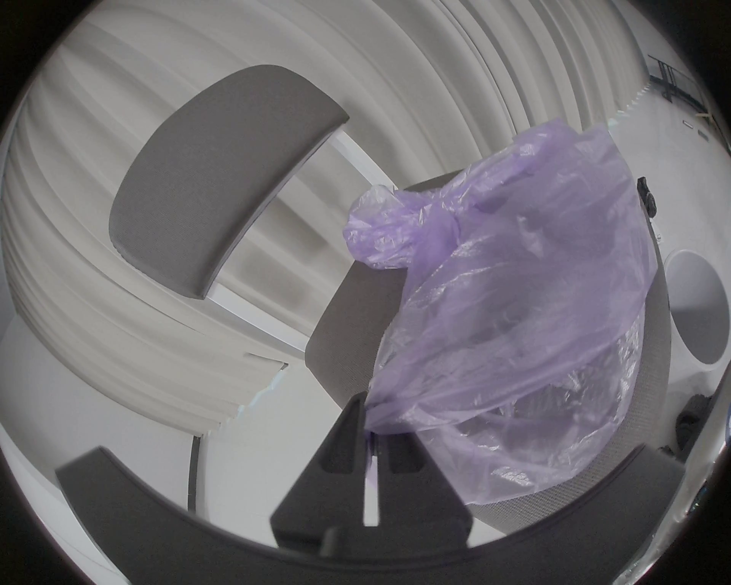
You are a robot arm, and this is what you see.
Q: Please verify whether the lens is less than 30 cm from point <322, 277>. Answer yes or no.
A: No.
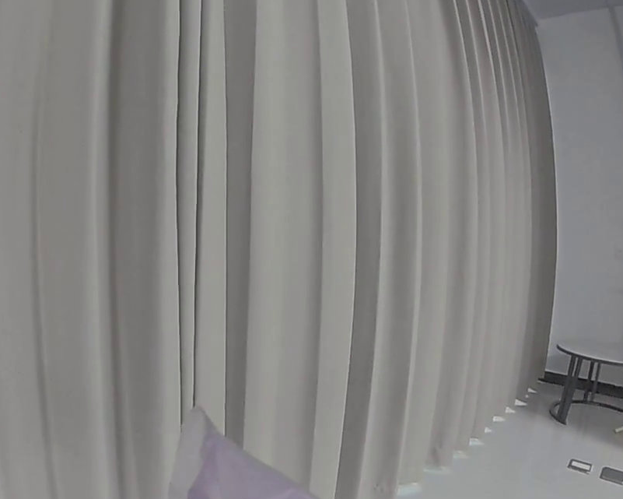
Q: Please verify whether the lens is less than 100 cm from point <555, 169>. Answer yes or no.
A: No.
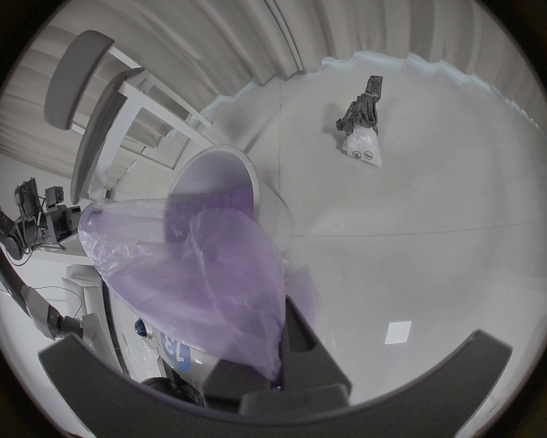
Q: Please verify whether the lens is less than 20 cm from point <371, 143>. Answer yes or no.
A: No.
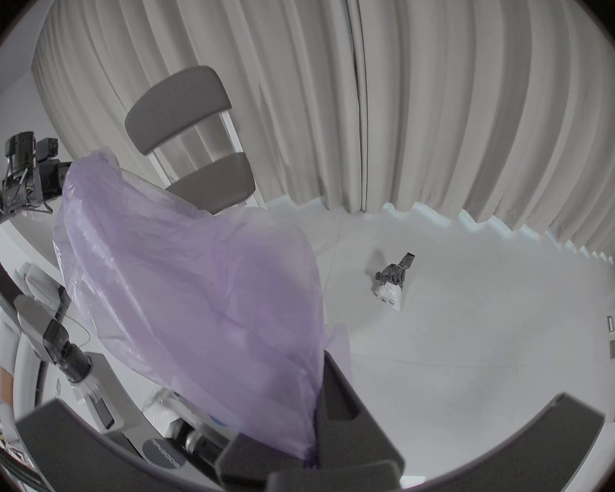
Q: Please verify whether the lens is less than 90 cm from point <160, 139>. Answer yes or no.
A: Yes.
